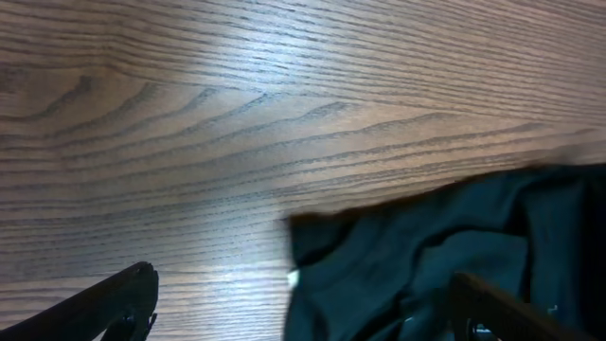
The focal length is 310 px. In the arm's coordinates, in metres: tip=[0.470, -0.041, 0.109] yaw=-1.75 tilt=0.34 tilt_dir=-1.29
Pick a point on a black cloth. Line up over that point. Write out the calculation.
Black cloth: pixel (507, 226)
Where the gripper would land: (249, 170)
Error right in the picture ≈ 0.230 m
Error up in the picture ≈ -0.070 m
Picture right, in the arm's axes = (cos(yaw), sin(yaw)) = (cos(-1.75), sin(-1.75)) = (-0.178, -0.984)
Picture up, in the arm's axes = (-sin(yaw), cos(yaw)) = (0.984, -0.178)
Move = error right × picture right + error up × picture up = 0.230 × (-0.178, -0.984) + (-0.070) × (0.984, -0.178) = (-0.110, -0.214) m
New position = tip + move = (0.470, -0.041) + (-0.110, -0.214) = (0.360, -0.255) m
Length of the move = √((-0.110)² + (-0.214)²) = 0.241 m
Lined up before the move (within 0.02 m)? 0.241 ≥ 0.02, so no
